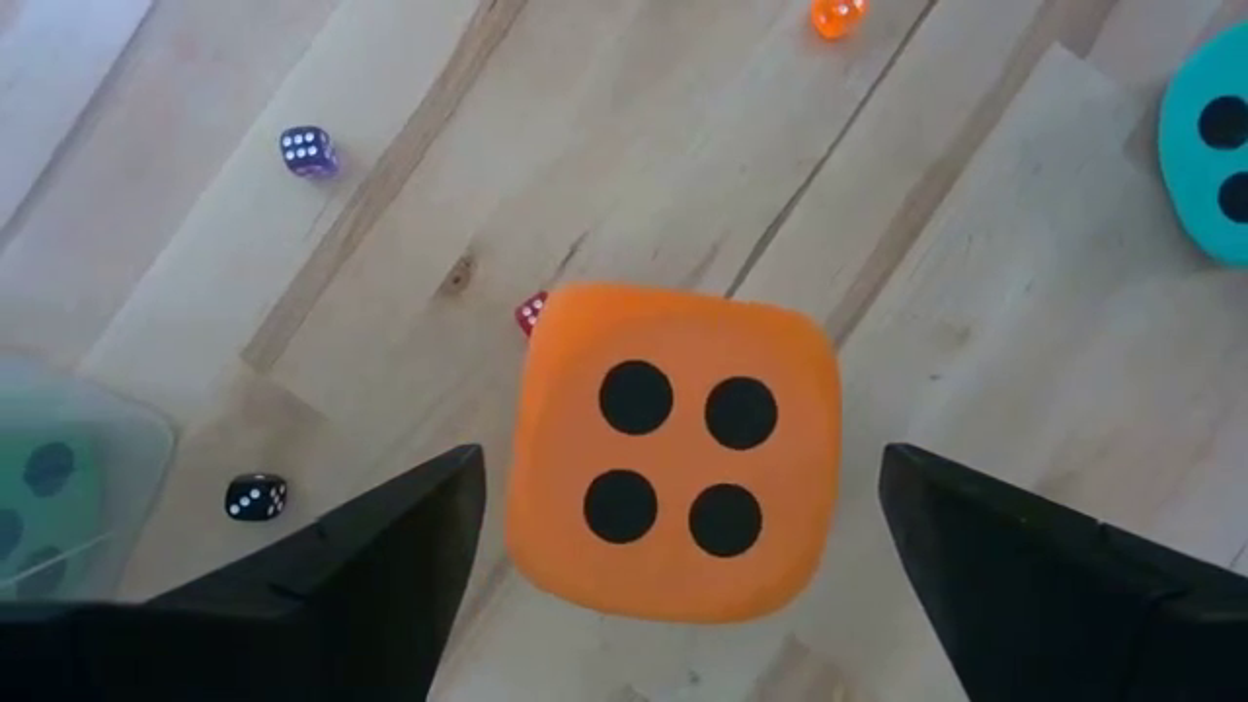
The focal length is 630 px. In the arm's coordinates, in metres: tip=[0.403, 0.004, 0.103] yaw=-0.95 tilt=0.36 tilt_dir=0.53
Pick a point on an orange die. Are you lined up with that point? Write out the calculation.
Orange die: at (671, 449)
Where the gripper would land: (668, 439)
Gap right in the image ≈ 0.001 m
Gap up in the image ≈ -0.002 m
Image right, in the arm's axes = (cos(yaw), sin(yaw)) = (cos(-0.95), sin(-0.95)) = (0.582, -0.813)
Image up, in the arm's axes = (-sin(yaw), cos(yaw)) = (0.813, 0.582)
Move = gap right × image right + gap up × image up = 0.001 × (0.582, -0.813) + (-0.002) × (0.813, 0.582) = (-0.001, -0.002) m
Target = tip + move = (0.403, 0.004) + (-0.001, -0.002) = (0.402, 0.002) m
Distance to move = √((-0.001)² + (-0.002)²) = 0.002 m
Lined up (within 0.02 m)? 0.002 < 0.02, so yes
